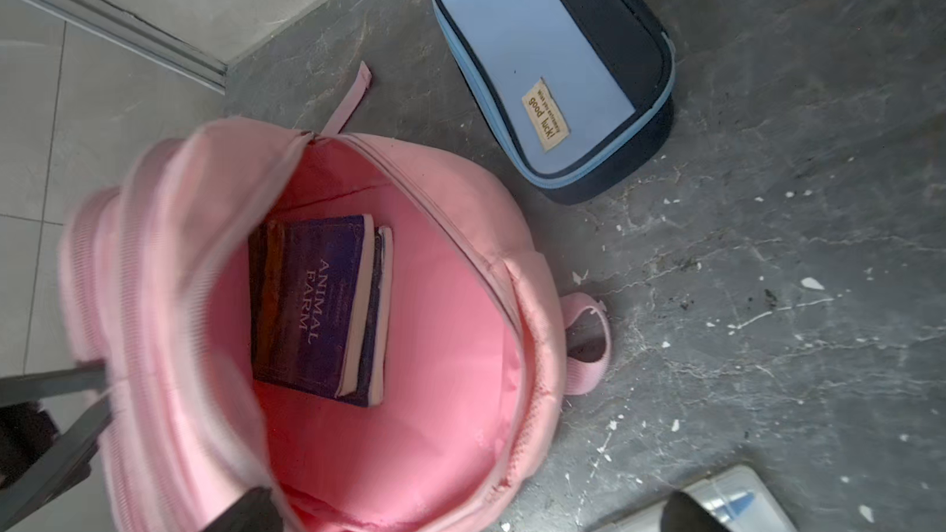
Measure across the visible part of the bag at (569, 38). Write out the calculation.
True size ≈ 12.5 cm
Endpoints: (471, 90), (642, 0)
Size in pixels = √((642 - 471)² + (90 - 0)²) = 193 px
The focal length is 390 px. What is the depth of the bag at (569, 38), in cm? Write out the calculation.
Depth = focal length × true size / size in pixels = 390 × 12.5 / 193 = 25.3 cm
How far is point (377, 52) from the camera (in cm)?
42.4
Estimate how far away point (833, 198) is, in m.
0.205
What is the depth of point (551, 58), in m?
0.261
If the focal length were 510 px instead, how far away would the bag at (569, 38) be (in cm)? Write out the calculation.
Depth = focal length × true size / size in pixels = 510 × 12.5 / 193 = 33.0 cm
